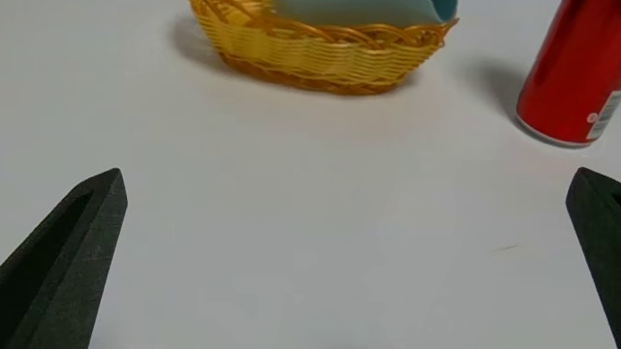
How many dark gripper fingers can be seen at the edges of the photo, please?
Two fingers

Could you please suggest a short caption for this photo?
Yellow basket and red can on white surface

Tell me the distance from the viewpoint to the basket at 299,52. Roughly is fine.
35 centimetres

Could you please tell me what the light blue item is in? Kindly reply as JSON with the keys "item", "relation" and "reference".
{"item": "light blue item", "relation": "in", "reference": "yellow woven basket"}

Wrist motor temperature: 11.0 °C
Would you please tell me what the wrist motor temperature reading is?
The wrist motor temperature reading is 11.0 °C.

